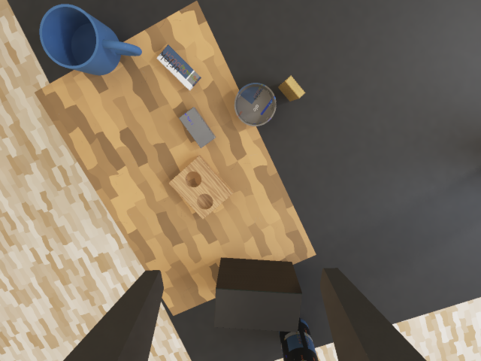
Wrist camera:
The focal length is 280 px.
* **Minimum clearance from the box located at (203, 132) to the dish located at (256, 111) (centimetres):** 4.5 centimeters
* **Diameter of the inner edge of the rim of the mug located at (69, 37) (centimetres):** 6.6 centimeters
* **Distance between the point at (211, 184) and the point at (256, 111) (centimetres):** 12.9 centimeters
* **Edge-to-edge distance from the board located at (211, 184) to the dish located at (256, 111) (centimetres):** 8.2 centimeters
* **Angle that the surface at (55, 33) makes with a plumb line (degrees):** 0 degrees
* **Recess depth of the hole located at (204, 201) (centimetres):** 1.0 centimeters
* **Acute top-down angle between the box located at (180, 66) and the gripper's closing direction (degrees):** 45 degrees
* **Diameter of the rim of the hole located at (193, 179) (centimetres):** 2.5 centimeters
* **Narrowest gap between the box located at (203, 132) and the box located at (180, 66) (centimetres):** 2.4 centimeters
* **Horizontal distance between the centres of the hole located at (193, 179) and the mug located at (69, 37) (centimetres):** 23.2 centimeters
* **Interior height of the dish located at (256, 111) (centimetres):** 1.5 centimeters
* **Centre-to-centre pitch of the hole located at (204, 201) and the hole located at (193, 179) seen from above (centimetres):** 3.9 centimeters
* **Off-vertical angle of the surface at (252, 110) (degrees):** 90 degrees
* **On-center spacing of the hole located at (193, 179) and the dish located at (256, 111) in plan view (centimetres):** 14.5 centimeters
